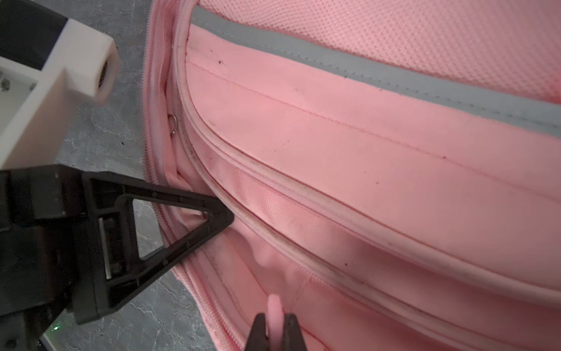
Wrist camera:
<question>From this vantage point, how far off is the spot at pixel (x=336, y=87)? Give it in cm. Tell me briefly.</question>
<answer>Close to 11.9 centimetres.</answer>
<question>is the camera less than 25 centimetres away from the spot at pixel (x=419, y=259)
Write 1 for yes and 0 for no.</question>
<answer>1</answer>
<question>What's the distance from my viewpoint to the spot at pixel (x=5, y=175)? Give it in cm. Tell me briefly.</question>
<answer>8.8 centimetres or so.</answer>
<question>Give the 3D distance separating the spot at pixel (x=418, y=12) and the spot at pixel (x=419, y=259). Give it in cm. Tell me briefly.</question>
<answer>Best guess: 9.1 centimetres.</answer>
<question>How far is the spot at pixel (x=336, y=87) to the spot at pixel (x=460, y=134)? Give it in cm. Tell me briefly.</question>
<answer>Looks like 5.2 centimetres.</answer>
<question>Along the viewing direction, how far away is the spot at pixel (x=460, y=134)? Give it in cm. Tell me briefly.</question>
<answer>9.9 centimetres, roughly.</answer>
